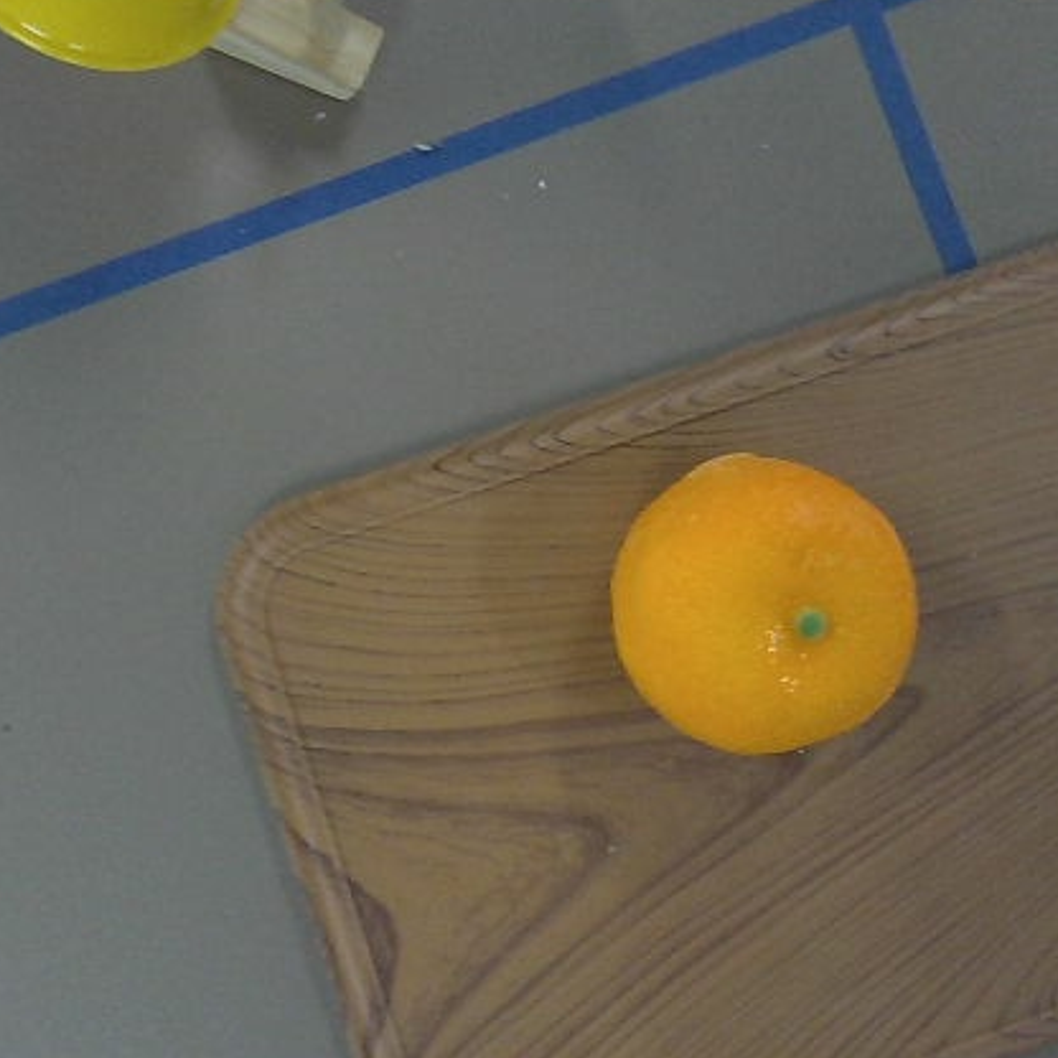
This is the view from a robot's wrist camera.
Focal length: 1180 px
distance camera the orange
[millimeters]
around 280mm
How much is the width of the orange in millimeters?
around 72mm
